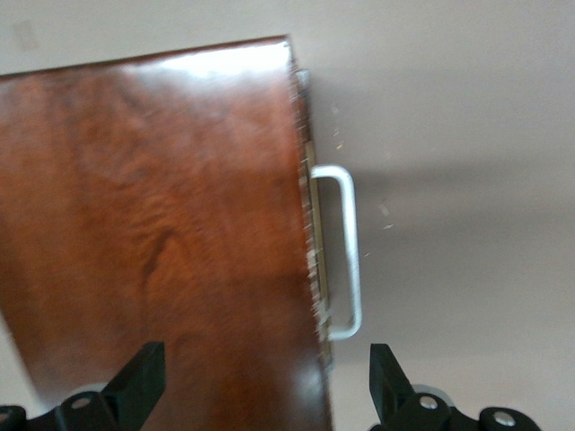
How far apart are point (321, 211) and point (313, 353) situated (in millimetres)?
221

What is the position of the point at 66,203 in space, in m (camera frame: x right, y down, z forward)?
(-0.159, -0.011, 0.245)

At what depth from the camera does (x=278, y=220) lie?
0.241 meters

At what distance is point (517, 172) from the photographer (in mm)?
429

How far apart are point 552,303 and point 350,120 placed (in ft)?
1.244

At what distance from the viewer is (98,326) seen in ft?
0.912

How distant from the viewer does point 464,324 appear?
50.0 cm

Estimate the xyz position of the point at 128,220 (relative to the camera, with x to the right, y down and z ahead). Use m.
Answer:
(-0.115, 0.001, 0.247)

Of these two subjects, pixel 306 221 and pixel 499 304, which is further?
pixel 499 304

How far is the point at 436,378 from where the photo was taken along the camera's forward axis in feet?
1.745

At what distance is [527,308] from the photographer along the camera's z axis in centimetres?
48.6

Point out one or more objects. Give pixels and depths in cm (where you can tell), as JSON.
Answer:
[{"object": "box", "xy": [161, 233], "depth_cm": 24.9}, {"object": "handle", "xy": [352, 251]}]

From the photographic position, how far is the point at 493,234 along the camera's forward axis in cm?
45.6

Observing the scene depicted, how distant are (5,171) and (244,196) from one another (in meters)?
0.168

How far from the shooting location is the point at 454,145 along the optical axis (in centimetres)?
42.4

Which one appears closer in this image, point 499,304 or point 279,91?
point 279,91

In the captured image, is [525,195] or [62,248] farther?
[525,195]

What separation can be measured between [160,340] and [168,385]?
4.6 cm
